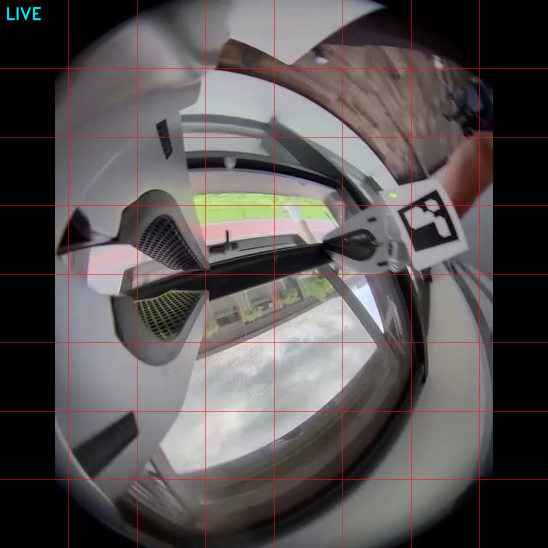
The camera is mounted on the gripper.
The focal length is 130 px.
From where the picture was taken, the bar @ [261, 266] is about 15.7 cm away.
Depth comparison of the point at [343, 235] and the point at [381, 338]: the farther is the point at [381, 338].
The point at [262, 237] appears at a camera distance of 60.1 cm.
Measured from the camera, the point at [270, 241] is 62.0 cm away.
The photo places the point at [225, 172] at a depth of 26.3 cm.
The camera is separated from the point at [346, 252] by 20.0 cm.
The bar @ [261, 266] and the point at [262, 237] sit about 47.7 cm from each other.
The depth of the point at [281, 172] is 32.3 cm.
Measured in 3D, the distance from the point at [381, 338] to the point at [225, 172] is 75.8 cm.
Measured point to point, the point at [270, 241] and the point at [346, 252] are 46.0 cm apart.
